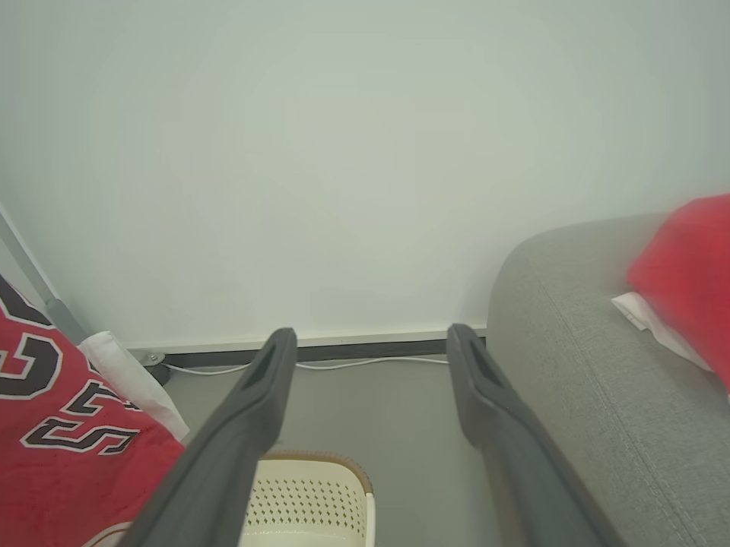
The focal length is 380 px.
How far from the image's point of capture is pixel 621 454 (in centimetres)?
24.8

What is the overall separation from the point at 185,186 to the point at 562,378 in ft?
2.38

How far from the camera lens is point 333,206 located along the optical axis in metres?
0.74

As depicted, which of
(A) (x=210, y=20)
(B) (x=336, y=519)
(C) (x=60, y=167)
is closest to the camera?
(B) (x=336, y=519)

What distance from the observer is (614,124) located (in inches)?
24.51

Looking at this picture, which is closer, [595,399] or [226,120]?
[595,399]

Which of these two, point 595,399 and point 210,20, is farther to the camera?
point 210,20

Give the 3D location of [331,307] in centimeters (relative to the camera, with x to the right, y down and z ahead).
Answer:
(-7.8, 7.9, 85.9)

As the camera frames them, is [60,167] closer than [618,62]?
No

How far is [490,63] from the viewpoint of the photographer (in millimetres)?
600

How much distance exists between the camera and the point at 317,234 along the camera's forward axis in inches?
30.40

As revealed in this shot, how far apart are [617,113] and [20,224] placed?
1.20 meters

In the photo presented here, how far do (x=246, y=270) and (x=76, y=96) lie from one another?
43.2cm

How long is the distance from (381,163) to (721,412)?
58.2cm

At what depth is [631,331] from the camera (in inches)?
12.43

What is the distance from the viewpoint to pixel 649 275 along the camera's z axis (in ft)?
1.04

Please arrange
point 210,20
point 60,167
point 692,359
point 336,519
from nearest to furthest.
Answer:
point 692,359 → point 336,519 → point 210,20 → point 60,167

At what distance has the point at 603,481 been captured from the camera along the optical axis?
9.86 inches

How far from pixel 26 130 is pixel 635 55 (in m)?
1.06

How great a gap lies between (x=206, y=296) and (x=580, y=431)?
80.5cm

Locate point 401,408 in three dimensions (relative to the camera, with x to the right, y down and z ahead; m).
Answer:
(0.073, 0.279, 0.751)

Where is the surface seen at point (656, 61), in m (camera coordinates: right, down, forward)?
(0.440, -0.321, 0.570)

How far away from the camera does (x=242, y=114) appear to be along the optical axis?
67.3cm
